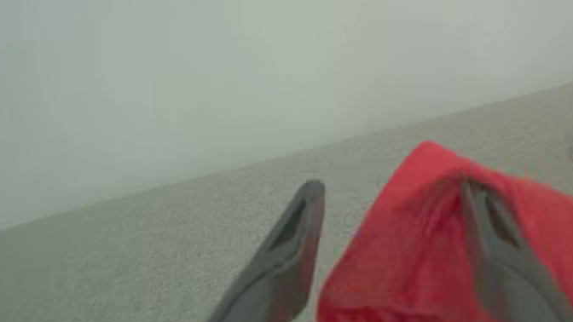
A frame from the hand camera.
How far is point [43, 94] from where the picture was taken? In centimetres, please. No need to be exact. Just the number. 48
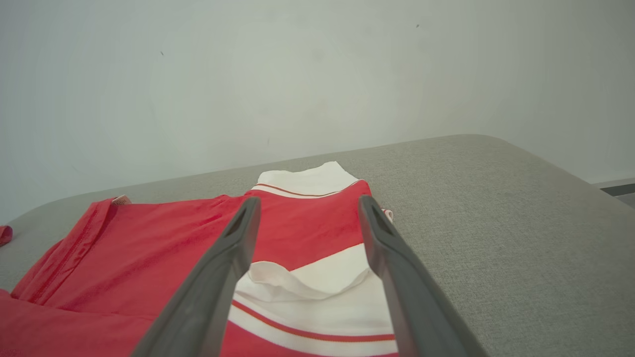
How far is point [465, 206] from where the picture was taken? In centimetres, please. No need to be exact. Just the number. 27
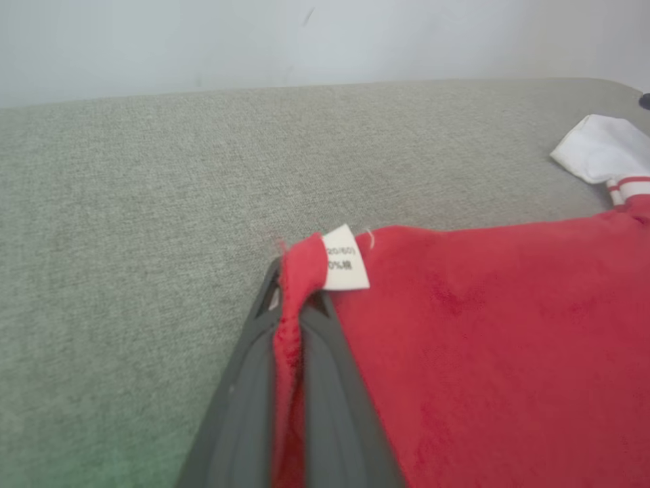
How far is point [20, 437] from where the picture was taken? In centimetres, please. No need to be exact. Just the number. 7
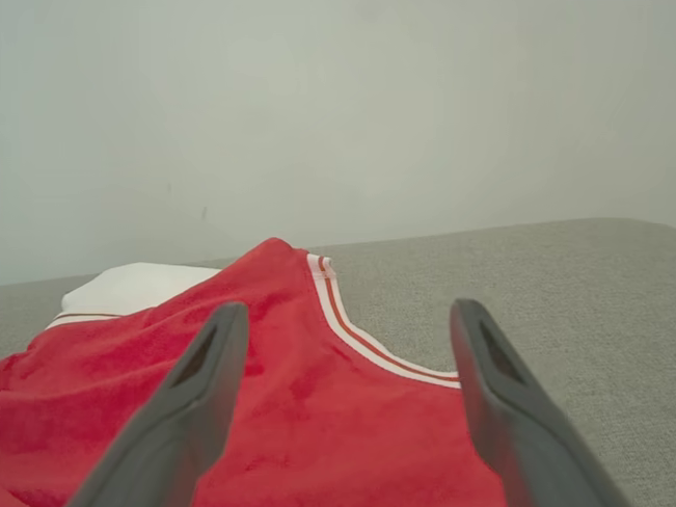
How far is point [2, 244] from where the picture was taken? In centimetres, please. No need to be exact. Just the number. 65
